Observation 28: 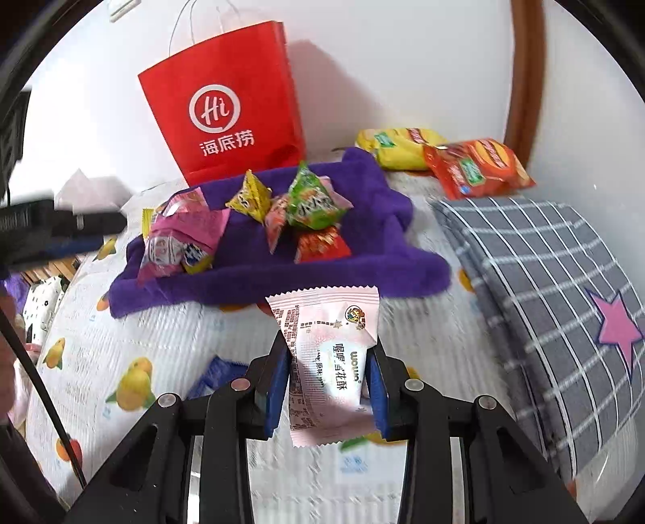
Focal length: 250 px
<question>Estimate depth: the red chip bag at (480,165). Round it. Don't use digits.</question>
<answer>twenty-nine centimetres</answer>
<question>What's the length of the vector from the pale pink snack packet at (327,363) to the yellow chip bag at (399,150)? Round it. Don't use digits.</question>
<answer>thirty-six centimetres</answer>
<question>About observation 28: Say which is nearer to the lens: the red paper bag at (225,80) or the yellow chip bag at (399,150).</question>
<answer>the red paper bag</answer>
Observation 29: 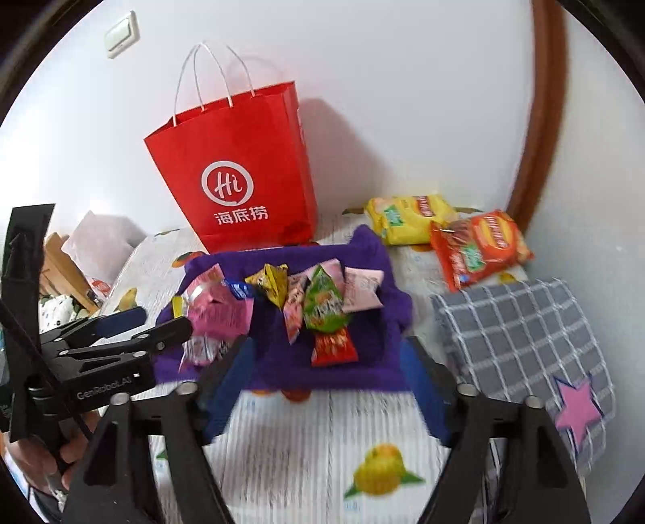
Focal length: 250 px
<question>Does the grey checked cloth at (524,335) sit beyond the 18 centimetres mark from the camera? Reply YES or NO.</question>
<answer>YES</answer>
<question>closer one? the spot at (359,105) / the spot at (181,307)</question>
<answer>the spot at (181,307)</answer>
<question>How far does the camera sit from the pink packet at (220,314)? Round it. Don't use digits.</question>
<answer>twenty-nine centimetres</answer>
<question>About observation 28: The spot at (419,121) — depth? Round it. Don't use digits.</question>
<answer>forty-two centimetres</answer>
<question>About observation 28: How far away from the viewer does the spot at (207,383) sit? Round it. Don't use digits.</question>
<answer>seventeen centimetres</answer>
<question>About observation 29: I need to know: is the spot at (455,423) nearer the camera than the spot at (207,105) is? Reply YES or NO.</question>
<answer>YES</answer>
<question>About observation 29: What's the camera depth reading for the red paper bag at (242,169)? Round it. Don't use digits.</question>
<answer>thirty-two centimetres</answer>
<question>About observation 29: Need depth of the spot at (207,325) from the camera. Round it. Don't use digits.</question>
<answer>twenty-seven centimetres</answer>
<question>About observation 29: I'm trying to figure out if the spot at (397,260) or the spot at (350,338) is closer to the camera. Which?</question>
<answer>the spot at (350,338)</answer>
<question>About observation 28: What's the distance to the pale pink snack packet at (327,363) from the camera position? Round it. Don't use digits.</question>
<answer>ten centimetres</answer>
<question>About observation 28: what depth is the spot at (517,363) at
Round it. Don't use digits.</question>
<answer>fourteen centimetres</answer>
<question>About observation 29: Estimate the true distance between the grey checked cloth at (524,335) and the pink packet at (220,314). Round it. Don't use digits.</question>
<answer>forty-one centimetres</answer>
